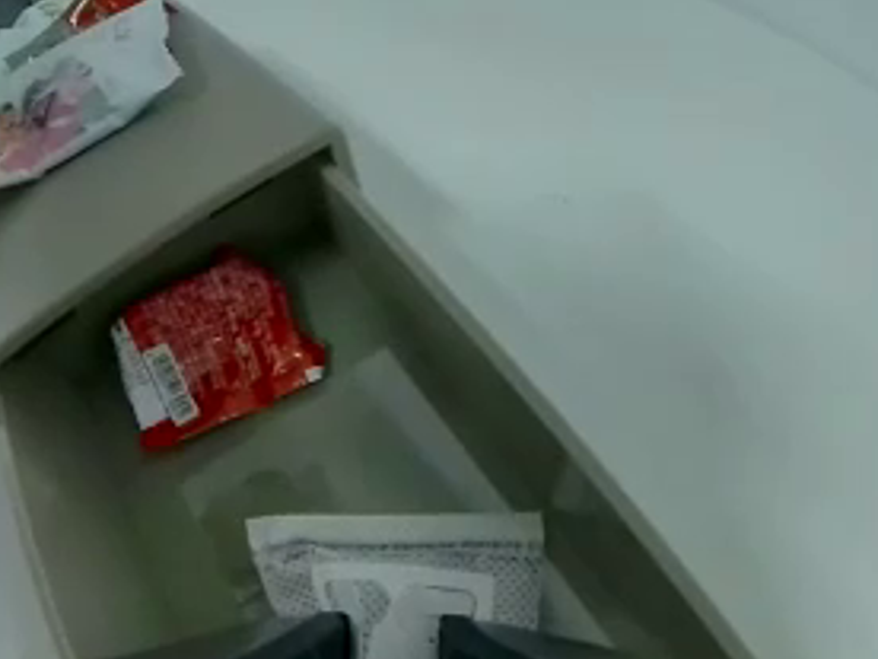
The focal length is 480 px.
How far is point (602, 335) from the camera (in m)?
0.145
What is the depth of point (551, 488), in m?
0.105
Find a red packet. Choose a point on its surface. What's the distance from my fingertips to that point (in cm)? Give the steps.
Where the fingertips would meet: at (370, 611), depth ~ 10.7 cm
Red packet: at (205, 351), depth ~ 13.3 cm
Forward = object depth - fingertip depth = 13.3 - 10.7 = 2.6 cm
Right of the fingertips ~ -4.9 cm
Down from the fingertips ~ -6.3 cm
Total distance = sqrt(forward**2 + right**2 + down**2) = sqrt(2.6**2 + (-4.9)**2 + (-6.3)**2) = 8.4 cm
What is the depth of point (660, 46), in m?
0.204
